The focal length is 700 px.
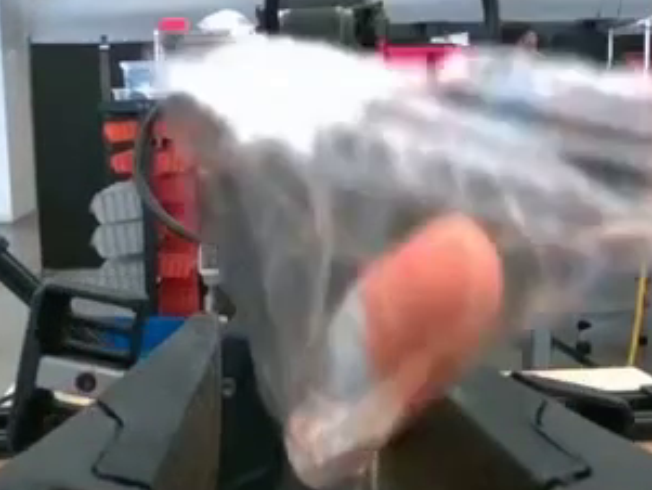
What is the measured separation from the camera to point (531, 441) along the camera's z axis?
0.07 metres

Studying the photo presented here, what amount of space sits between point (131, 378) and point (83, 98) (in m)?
4.21

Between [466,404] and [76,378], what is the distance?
0.16 meters

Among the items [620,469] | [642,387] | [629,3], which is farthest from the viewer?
[629,3]

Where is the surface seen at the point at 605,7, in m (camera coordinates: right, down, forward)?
(1.890, -1.634, 5.057)

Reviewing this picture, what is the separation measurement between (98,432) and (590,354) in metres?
3.43

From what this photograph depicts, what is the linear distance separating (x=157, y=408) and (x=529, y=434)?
3.7 centimetres

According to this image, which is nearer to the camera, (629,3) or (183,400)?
(183,400)

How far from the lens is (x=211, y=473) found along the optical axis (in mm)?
88

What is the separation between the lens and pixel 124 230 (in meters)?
2.67

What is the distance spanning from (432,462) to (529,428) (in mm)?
16

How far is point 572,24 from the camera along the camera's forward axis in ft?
16.43

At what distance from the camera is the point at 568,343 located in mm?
3286

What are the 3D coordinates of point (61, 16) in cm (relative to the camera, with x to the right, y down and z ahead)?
(-181.8, -157.6, 455.6)

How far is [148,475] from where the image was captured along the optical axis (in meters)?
0.06

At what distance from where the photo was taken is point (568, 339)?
3282mm

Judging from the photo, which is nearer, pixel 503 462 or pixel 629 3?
pixel 503 462

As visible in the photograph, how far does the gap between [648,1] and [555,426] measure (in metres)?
5.68

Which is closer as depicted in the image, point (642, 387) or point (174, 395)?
point (174, 395)

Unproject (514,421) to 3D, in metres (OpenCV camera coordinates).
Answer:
(0.018, 0.017, 0.073)

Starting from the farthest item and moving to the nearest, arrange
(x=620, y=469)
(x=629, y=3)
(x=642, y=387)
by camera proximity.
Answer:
(x=629, y=3)
(x=642, y=387)
(x=620, y=469)

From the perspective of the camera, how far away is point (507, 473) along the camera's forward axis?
0.219 feet

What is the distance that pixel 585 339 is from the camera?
3305 mm
